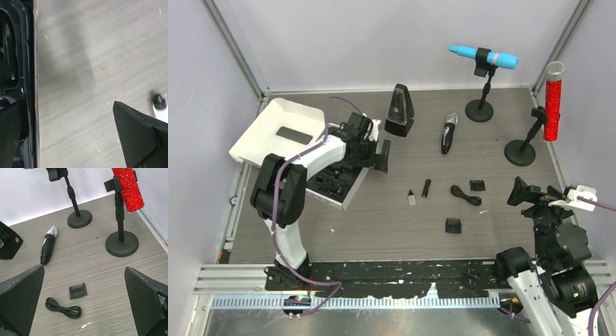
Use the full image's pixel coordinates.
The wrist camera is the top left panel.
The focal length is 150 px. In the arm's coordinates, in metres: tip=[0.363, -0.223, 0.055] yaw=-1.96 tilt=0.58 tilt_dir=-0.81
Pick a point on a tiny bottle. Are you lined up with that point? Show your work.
Tiny bottle: at (161, 109)
Spot straight below the gripper: (61, 89)
Error right in the picture ≈ 0.146 m
Error up in the picture ≈ -0.040 m
Picture right, in the arm's axes = (cos(yaw), sin(yaw)) = (cos(-1.96), sin(-1.96)) = (-0.379, -0.925)
Picture up, in the arm's axes = (-sin(yaw), cos(yaw)) = (0.925, -0.379)
Move = error right * picture right + error up * picture up = 0.146 * (-0.379, -0.925) + (-0.040) * (0.925, -0.379) = (-0.092, -0.120) m
Goal = tip + move = (0.363, -0.223) + (-0.092, -0.120) = (0.271, -0.343) m
Distance to move = sqrt((-0.092)^2 + (-0.120)^2) = 0.151 m
Lined up (within 0.02 m)? 0.151 >= 0.02, so no
